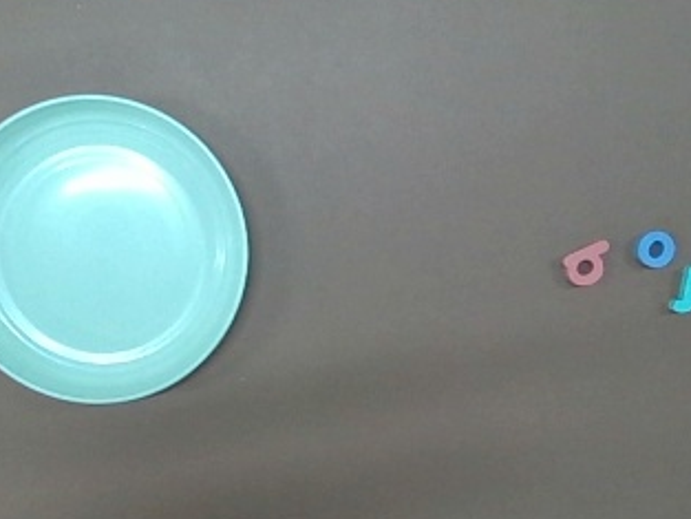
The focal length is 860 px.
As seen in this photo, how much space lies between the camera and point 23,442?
566 millimetres

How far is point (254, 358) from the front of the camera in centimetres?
57.9

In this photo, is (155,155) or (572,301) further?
(572,301)

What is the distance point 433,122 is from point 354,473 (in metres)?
0.245

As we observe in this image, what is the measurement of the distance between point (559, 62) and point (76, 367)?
0.379m

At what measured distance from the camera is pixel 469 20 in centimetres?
58.0

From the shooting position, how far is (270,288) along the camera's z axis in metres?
0.577

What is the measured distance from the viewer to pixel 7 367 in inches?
21.29

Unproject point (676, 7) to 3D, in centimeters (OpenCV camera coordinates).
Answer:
(21.6, -16.4, 59.3)

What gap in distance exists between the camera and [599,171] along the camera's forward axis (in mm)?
594

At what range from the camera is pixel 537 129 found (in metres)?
0.589

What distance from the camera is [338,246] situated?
1.904ft

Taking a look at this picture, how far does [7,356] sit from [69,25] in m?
0.220

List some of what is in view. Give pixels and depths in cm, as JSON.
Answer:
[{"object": "green plate", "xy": [96, 248], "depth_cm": 55.8}]

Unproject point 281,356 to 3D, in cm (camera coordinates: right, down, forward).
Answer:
(-4.4, 6.7, 58.0)

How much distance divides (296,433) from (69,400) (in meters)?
0.155

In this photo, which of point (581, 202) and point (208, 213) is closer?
point (208, 213)

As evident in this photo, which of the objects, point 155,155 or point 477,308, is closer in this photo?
point 155,155
